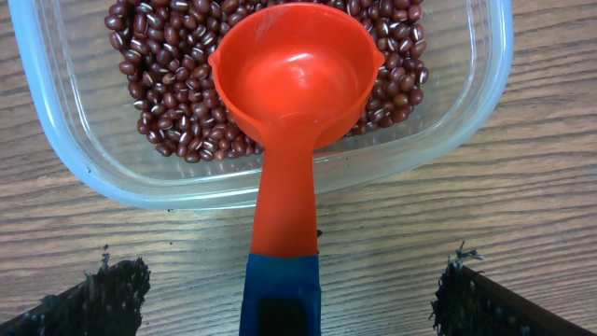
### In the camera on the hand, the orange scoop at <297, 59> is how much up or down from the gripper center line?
5.9 cm up

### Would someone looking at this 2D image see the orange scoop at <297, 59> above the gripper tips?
yes

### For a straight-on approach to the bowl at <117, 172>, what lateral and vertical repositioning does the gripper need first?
6.1 cm left and 2.6 cm up

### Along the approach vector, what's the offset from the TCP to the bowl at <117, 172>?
2.1 cm

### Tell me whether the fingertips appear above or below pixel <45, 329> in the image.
above

